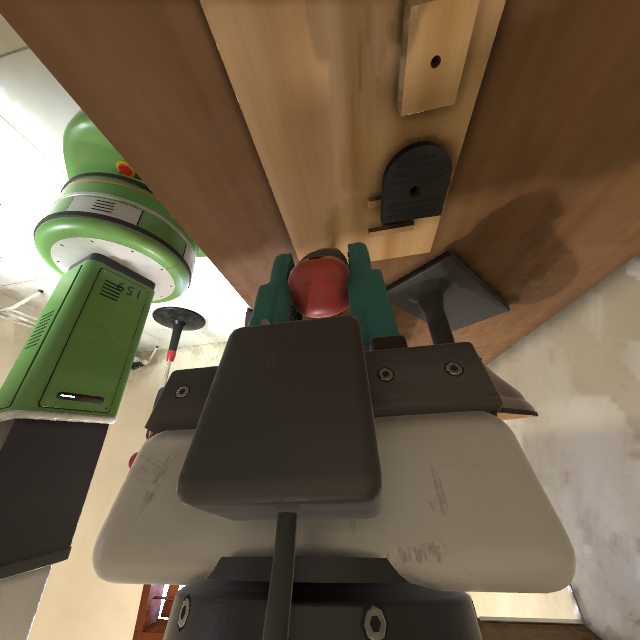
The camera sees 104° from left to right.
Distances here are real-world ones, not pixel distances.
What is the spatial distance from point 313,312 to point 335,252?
4.5cm

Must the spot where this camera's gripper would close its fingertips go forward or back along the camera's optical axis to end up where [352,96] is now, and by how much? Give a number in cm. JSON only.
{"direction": "forward", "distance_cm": 2.2}

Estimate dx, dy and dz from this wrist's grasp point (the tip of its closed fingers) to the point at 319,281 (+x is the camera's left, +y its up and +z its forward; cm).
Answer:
(0.2, -1.4, -3.9)

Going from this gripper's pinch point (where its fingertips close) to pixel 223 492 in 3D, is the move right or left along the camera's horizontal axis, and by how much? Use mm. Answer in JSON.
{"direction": "left", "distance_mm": 16}

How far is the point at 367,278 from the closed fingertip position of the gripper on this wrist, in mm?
46

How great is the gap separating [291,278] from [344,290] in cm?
2.6

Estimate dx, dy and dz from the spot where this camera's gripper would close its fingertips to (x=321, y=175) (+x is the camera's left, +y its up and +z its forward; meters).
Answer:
(0.000, 0.099, 0.071)

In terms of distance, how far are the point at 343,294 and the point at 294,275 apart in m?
0.025

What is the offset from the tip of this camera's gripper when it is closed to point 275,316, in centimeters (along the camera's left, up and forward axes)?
(2.1, -3.1, -4.6)

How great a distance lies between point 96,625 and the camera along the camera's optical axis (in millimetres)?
1671

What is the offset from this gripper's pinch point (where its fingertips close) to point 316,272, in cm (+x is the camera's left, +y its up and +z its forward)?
(0.3, -1.0, -3.9)

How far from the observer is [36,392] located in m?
0.525

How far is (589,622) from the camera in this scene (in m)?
0.546

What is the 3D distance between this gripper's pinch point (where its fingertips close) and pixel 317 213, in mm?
133

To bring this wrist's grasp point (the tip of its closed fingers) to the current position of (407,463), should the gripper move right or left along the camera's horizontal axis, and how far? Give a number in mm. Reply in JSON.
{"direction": "right", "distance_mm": 16}

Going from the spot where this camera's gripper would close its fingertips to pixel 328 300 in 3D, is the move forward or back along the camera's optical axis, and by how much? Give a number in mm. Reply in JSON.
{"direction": "back", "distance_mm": 36}

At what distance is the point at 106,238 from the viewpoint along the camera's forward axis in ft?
2.176

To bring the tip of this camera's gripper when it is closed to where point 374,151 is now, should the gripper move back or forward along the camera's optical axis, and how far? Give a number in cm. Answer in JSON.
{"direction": "forward", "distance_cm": 5.5}

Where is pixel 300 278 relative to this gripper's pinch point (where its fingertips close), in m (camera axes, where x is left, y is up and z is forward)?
(0.011, -0.013, -0.037)

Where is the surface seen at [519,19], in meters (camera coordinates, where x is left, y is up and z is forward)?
(-0.124, 0.186, 0.154)
